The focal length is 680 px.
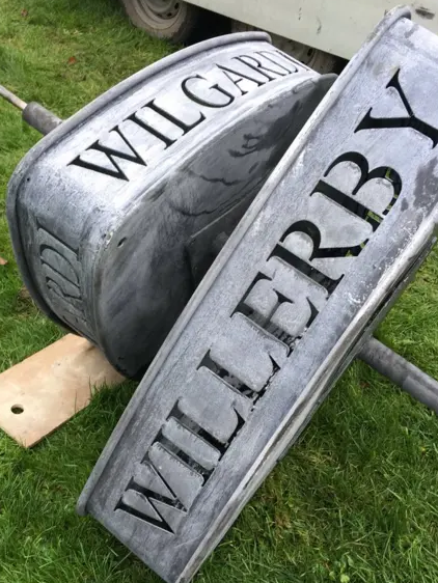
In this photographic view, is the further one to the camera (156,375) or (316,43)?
(316,43)

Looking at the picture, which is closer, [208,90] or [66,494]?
[208,90]

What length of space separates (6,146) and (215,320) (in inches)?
102

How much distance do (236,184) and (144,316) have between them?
439mm

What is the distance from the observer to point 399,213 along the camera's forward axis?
145 centimetres

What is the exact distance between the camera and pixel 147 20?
5.05 metres

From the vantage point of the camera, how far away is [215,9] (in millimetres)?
4148

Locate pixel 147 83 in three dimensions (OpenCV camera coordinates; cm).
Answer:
(-18, -53, 170)

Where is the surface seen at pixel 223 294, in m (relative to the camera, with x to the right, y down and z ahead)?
(0.01, 0.01, 1.52)

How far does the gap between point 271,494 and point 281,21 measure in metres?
2.74

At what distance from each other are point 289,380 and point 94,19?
463 centimetres

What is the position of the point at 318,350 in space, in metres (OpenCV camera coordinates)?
(0.21, 0.12, 1.44)

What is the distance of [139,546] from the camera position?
1.68 metres

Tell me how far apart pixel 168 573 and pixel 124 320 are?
63 centimetres

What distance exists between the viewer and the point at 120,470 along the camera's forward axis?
1675mm

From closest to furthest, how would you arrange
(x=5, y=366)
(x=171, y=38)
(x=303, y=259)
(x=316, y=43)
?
1. (x=303, y=259)
2. (x=5, y=366)
3. (x=316, y=43)
4. (x=171, y=38)

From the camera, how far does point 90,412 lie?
2.32 m

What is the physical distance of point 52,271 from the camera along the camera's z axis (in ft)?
5.72

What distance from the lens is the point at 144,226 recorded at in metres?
1.62

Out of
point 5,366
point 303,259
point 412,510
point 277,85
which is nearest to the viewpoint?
point 303,259

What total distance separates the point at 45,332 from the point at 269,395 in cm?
141

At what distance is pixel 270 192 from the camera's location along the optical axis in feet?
4.90
